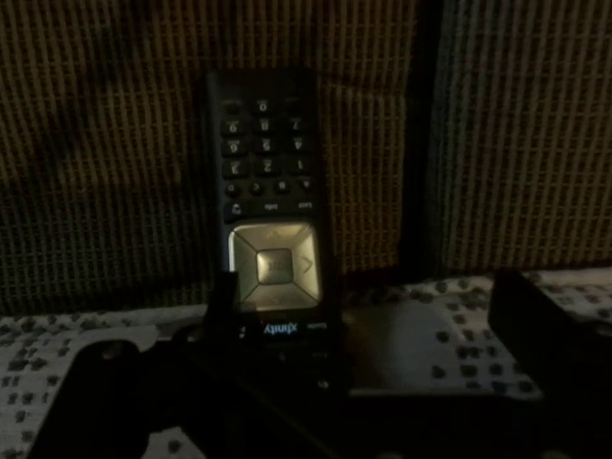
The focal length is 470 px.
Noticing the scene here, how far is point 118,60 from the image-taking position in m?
0.20

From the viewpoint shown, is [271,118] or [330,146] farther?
[330,146]

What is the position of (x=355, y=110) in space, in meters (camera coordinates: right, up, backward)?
(0.023, 0.056, -0.223)

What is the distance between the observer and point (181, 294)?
0.23 meters

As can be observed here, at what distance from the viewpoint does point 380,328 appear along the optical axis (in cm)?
18.4

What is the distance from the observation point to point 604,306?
0.18 metres

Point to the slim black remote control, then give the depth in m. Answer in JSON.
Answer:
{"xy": [267, 159], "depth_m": 0.186}

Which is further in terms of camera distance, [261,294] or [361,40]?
[361,40]

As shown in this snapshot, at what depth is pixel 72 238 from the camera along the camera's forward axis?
222 mm

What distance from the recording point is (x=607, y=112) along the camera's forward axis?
0.646 ft

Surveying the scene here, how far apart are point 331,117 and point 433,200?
62 millimetres

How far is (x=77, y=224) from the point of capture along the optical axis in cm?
22.0

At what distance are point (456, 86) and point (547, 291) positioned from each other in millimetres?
92

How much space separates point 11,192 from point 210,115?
10.6 cm

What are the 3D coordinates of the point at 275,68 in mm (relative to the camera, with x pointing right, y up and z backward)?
(-13, 70, -203)

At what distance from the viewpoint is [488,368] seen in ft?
0.56

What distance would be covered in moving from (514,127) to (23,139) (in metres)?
0.22

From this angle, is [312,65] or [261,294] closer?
[261,294]
